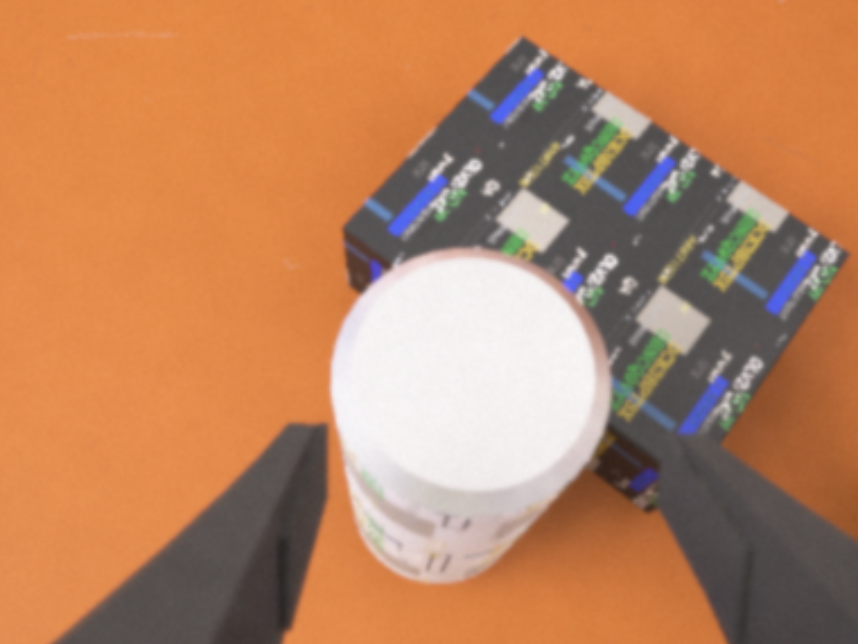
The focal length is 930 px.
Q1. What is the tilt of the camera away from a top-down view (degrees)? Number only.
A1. 21

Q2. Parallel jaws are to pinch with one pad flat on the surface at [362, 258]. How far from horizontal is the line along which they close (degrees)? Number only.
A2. 0

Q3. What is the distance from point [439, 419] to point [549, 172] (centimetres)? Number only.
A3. 14

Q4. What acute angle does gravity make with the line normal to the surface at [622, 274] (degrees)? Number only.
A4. 0

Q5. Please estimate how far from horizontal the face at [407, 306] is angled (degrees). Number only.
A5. 0

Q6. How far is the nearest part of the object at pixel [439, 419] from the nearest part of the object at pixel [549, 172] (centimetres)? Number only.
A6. 1

